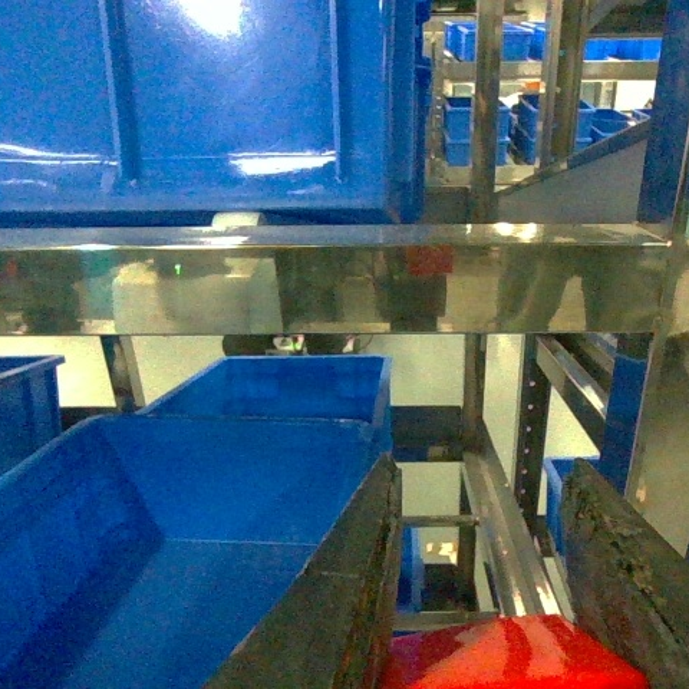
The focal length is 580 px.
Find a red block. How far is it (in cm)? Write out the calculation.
Pixel: (511, 658)
Endpoints: (389, 651), (612, 651)
Size in the image = 612 − 389 = 223 px
Real size ≈ 2.9 cm
Distance = focal length × real size ÷ size in the image = 580 × 2.9 ÷ 223 = 7.5 cm
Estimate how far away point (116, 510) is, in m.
0.670
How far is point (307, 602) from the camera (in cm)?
6.7
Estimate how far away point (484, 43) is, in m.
0.858
